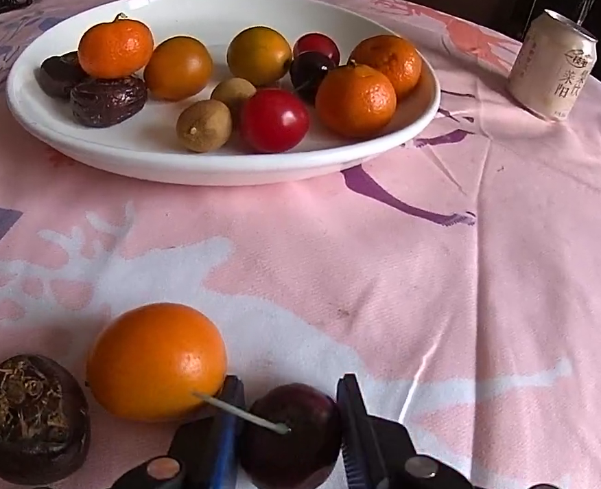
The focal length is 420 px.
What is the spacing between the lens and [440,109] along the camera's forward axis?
27.2 centimetres

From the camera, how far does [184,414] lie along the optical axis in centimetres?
10.3

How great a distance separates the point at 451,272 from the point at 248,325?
0.09 m

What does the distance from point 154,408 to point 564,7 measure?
1.10m

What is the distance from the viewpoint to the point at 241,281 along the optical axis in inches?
6.10

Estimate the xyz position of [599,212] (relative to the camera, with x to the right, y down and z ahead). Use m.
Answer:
(0.192, -0.025, 0.223)

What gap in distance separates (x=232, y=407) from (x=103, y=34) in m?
0.18

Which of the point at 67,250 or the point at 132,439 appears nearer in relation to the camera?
the point at 132,439

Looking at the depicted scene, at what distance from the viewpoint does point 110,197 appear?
0.574 feet

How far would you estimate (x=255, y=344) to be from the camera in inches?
5.48

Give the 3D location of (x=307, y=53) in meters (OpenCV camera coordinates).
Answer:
(0.004, -0.110, 0.226)

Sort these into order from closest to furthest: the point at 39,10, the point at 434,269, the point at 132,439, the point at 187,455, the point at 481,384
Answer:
the point at 187,455, the point at 132,439, the point at 481,384, the point at 434,269, the point at 39,10

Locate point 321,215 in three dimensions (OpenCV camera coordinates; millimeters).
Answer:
(9, -13, 184)

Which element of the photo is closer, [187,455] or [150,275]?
[187,455]

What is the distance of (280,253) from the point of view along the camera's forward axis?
16.6 cm

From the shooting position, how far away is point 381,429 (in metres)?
0.09

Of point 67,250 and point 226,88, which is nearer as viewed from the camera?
point 67,250

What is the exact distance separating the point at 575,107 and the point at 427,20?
0.670 feet

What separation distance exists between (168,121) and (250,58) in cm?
6.0

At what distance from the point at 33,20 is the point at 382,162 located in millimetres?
389

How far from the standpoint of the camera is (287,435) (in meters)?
0.09

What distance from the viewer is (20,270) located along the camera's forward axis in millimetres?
143

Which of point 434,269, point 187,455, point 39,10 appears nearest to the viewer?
point 187,455
